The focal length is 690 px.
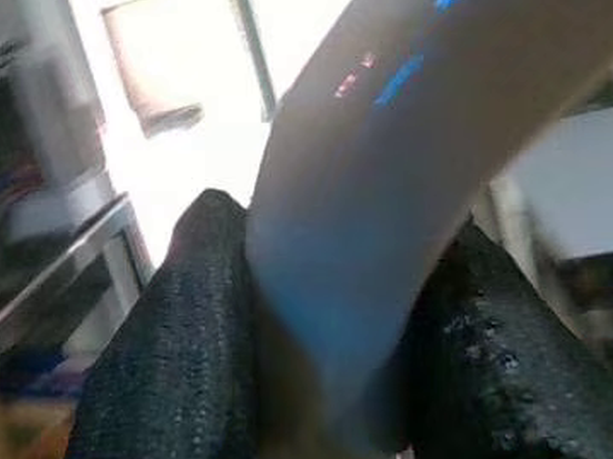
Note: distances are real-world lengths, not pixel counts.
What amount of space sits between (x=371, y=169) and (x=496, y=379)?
0.021m

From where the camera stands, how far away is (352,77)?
63 mm

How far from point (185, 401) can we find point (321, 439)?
24 millimetres

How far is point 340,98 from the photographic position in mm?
64

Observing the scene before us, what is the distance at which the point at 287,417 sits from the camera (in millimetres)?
77

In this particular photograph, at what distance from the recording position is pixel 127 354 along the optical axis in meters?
0.061

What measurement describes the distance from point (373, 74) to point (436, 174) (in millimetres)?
11

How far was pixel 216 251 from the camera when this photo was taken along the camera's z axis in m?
0.070

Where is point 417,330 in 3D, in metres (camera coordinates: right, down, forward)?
(0.011, 0.010, 0.070)

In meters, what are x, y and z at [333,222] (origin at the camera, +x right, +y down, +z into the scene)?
(0.003, -0.001, 0.066)

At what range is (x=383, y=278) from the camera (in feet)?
0.222

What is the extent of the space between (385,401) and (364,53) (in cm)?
3.6

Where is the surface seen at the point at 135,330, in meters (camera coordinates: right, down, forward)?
(-0.016, 0.009, 0.063)

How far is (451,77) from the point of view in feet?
0.198

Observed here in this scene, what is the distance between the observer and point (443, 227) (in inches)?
2.62

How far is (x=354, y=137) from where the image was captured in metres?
0.063
